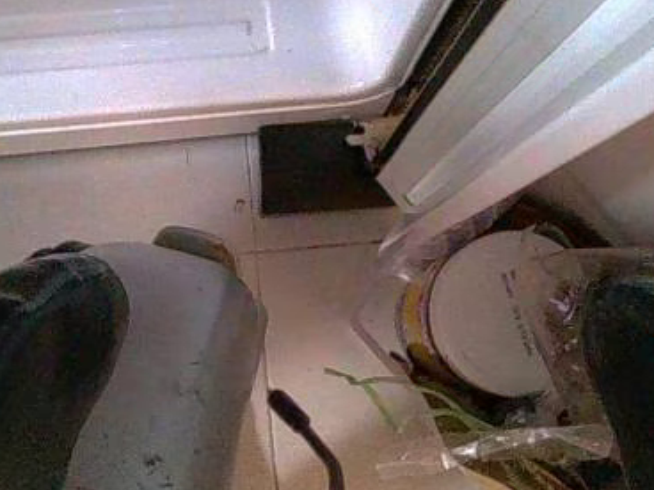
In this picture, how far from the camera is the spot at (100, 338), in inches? 3.8 in.
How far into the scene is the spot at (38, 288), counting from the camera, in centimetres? 7.8 cm.
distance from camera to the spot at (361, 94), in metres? 0.362 m.
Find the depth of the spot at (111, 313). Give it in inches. 4.0 in.
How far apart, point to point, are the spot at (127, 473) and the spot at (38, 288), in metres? 0.051 m.
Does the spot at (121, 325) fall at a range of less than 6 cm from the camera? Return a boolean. False
